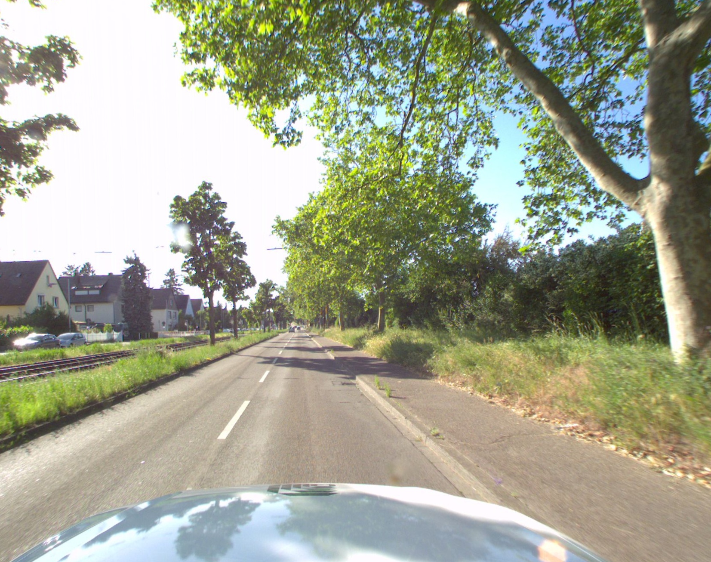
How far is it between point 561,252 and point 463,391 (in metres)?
11.2

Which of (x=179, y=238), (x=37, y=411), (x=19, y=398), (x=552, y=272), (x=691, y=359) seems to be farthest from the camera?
(x=179, y=238)

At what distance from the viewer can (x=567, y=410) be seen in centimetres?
581

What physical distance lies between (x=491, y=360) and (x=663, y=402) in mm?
4196

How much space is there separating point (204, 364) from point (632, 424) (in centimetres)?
1445

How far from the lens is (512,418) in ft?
20.5

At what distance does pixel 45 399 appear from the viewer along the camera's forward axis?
21.4 feet

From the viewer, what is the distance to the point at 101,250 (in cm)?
3398

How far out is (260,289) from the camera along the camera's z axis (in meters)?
65.9

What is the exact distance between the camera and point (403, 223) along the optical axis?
37.0 feet

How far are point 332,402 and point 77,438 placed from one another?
14.8 feet

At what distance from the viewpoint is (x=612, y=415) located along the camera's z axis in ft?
16.3

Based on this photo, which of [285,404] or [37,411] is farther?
[285,404]

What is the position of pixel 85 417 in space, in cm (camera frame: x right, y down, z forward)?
(-474, 234, 653)

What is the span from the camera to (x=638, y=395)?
481 cm

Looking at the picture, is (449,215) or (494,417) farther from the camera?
(449,215)

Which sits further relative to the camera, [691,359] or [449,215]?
[449,215]

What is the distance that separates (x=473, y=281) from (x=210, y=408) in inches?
810

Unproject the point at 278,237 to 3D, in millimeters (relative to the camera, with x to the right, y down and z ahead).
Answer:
(-4505, -2416, 23619)

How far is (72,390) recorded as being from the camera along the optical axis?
7.18 m

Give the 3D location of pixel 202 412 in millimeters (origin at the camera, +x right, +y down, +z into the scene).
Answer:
(-2808, 2351, 7109)

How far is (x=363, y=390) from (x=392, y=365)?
4.17m

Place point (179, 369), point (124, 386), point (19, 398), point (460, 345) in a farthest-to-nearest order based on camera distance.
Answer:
1. point (179, 369)
2. point (460, 345)
3. point (124, 386)
4. point (19, 398)
